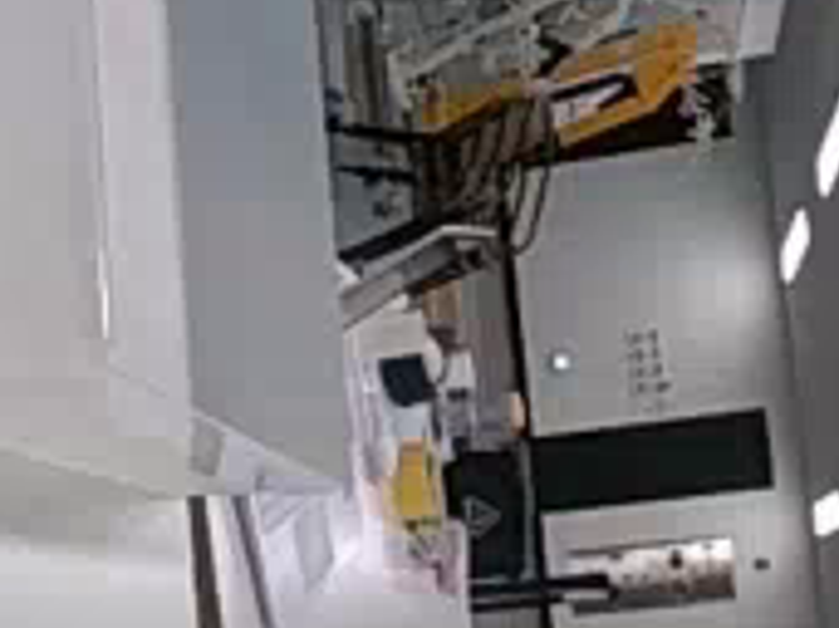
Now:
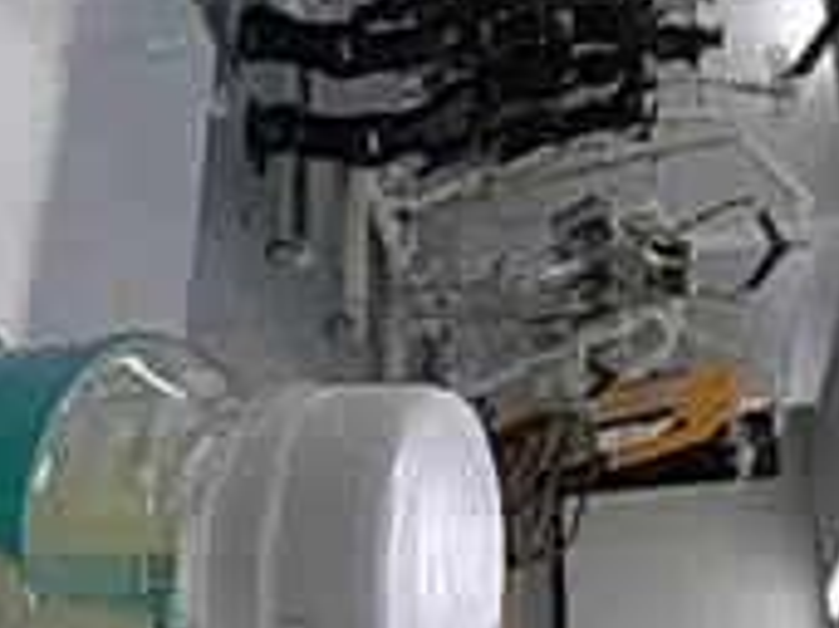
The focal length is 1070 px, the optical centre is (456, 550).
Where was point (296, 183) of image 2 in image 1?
out of view
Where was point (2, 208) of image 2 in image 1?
[146, 106]
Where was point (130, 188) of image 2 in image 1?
[256, 70]
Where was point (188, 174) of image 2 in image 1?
[312, 52]
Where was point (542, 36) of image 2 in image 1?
out of view
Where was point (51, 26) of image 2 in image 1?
out of view
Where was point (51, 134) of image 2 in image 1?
[163, 11]
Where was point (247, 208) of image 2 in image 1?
out of view
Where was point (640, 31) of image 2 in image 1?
out of view
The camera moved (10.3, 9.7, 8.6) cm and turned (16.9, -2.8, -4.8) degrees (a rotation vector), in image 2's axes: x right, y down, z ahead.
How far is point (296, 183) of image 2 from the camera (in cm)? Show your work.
Same point in image 1: out of view, so can't triangulate
Depth by eye ≈ 334.7 cm
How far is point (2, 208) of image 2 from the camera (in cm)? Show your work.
Same point in image 1: (146, 106)
Lens distortion: small
Corrected for the turn = (146, 106) rotated by (-16.9, 2.8, 4.8) degrees = (245, 427)
Disparity in x = 245 − 2 = 243 px
Pixels from centre = 245 − 456 = -211 px
Depth = (focal length × move right − pixels from centre × move ahead) ÷ disparity = (1070 × 10.3 − (-211) × 8.6) ÷ 243 = (11021 − (-1814.6)) ÷ 243 = 12835.6 ÷ 243 = 52.8 cm
